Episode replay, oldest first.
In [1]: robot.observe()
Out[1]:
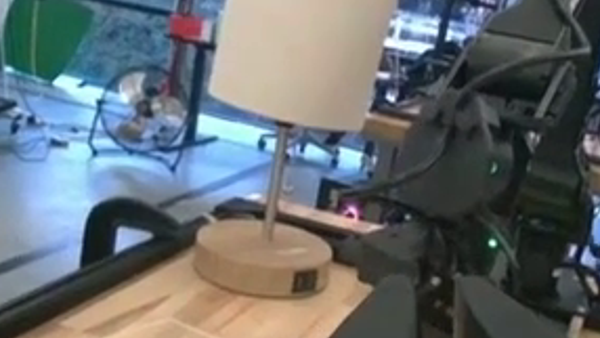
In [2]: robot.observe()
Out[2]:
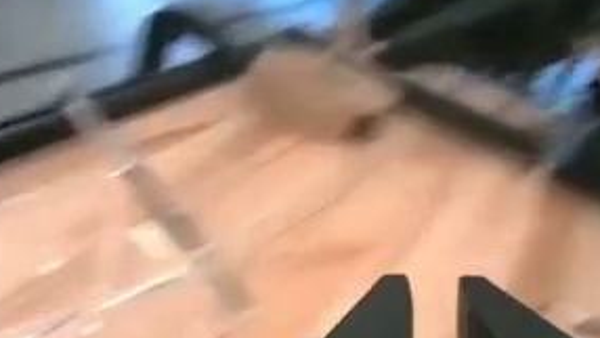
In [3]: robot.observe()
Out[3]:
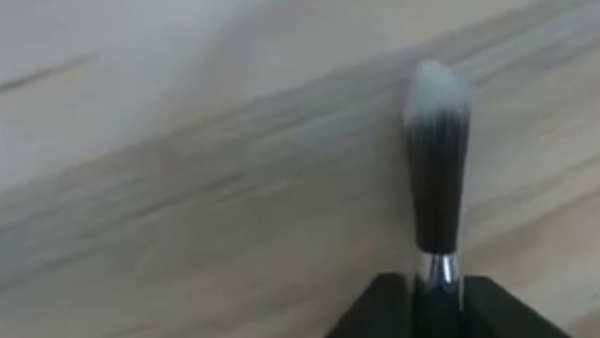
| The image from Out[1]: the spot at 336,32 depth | 0.610 meters |
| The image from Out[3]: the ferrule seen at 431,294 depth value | 0.101 meters |
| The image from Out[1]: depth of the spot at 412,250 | 0.436 meters |
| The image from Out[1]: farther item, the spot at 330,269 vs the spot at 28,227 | the spot at 28,227 |
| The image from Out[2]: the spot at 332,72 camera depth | 0.674 meters |
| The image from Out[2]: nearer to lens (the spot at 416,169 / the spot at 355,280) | the spot at 355,280 |
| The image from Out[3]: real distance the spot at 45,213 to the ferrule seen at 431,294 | 0.058 meters |
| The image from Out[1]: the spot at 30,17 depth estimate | 4.627 meters |
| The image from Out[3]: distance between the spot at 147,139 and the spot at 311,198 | 0.026 meters |
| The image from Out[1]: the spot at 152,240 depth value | 0.719 meters |
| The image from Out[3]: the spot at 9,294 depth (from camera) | 0.104 meters |
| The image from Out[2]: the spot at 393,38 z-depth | 0.307 meters |
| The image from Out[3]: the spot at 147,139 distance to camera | 0.105 meters |
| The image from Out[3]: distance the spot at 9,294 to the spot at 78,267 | 0.010 meters |
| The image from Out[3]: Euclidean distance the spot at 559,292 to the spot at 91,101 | 0.082 meters |
